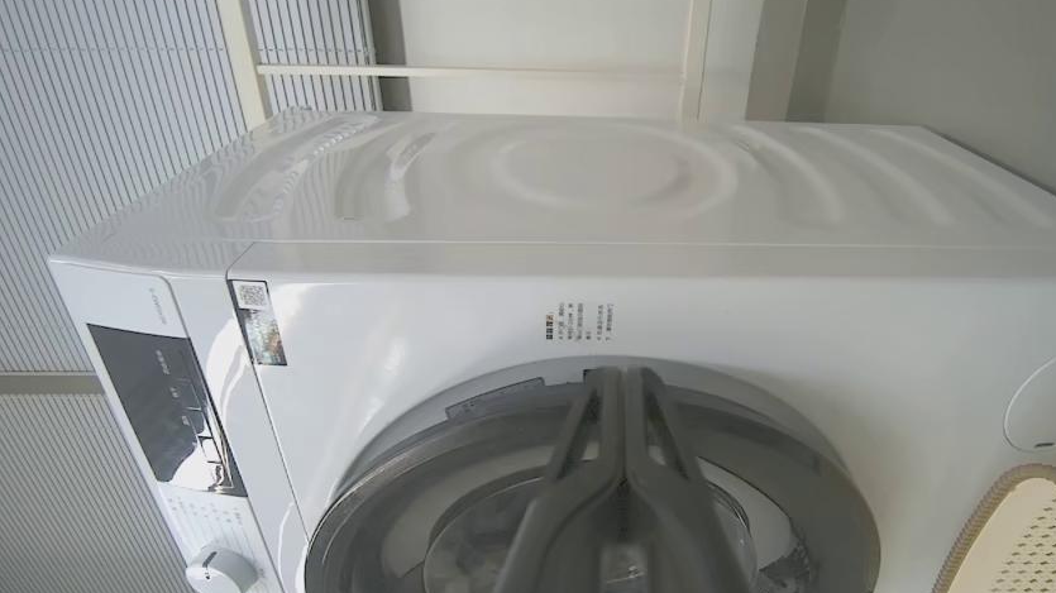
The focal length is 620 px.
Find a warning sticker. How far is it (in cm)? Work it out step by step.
Position in the image: (576, 320)
Endpoints: (544, 321), (613, 323)
Size in the image = √((613 − 544)² + (323 − 321)²) = 69 px
True size ≈ 4.6 cm
Depth = focal length × true size ÷ size in the image = 620 × 4.6 ÷ 69 = 41.3 cm
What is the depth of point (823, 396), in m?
0.445
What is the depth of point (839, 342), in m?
0.422
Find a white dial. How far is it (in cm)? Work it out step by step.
Position in the image: (221, 573)
Endpoints: (196, 556), (245, 592)
Size in the image = √((245 − 196)² + (592 − 556)²) = 61 px
True size ≈ 5.2 cm
Depth = focal length × true size ÷ size in the image = 620 × 5.2 ÷ 61 = 52.9 cm
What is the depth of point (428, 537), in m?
0.480
